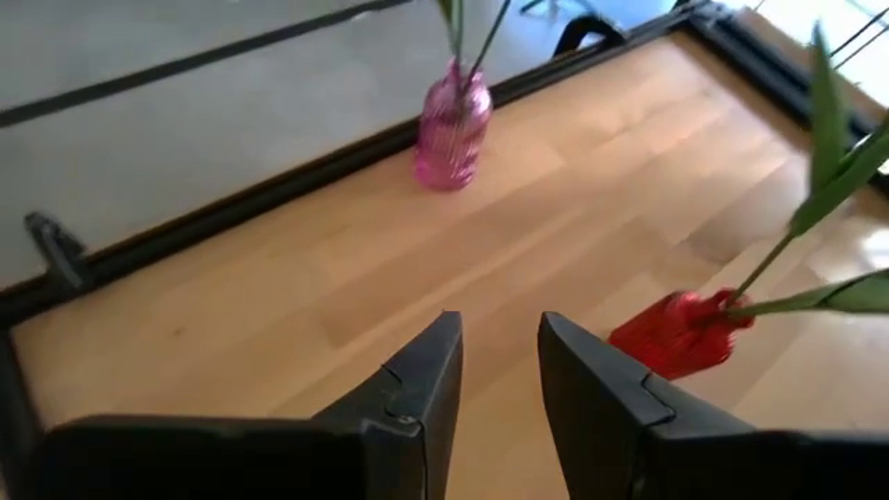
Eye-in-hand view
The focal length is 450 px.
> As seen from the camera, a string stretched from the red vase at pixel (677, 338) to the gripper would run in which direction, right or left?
left
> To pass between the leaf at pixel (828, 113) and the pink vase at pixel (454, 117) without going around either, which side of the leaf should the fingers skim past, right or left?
left
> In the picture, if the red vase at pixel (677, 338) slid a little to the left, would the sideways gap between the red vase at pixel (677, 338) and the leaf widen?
yes
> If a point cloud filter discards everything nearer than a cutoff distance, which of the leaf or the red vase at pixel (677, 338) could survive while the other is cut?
the red vase
